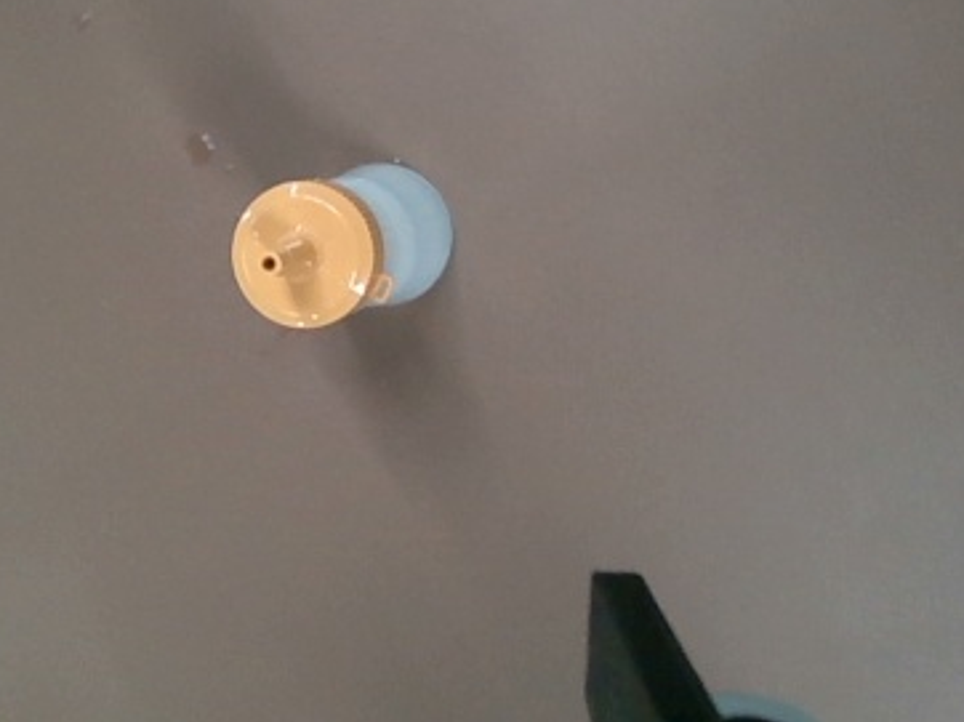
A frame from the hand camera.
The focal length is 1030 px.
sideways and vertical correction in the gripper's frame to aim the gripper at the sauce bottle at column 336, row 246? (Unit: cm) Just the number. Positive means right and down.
0.3, -2.7
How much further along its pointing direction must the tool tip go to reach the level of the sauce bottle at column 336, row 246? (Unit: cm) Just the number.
20.1
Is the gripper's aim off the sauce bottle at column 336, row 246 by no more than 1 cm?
No
